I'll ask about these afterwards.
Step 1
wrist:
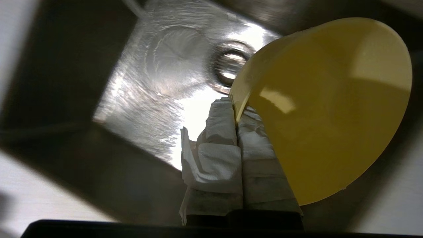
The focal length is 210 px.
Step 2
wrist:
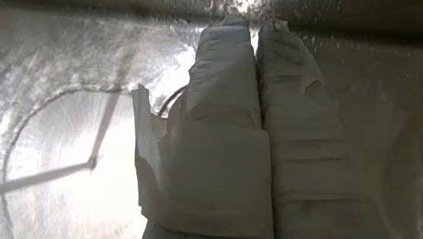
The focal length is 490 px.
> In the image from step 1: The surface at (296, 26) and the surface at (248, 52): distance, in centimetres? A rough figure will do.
11cm
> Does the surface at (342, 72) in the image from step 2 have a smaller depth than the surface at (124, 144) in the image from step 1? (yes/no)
Yes
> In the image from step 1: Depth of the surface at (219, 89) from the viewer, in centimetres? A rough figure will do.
48cm
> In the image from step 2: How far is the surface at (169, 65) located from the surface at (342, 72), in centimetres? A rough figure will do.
15cm
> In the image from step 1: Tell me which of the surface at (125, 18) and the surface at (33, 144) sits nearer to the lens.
The surface at (33, 144)
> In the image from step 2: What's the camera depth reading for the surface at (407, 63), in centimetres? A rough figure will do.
41cm
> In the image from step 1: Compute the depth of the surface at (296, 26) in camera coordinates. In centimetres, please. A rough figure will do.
40cm
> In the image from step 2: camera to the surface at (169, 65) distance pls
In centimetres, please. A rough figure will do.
44cm
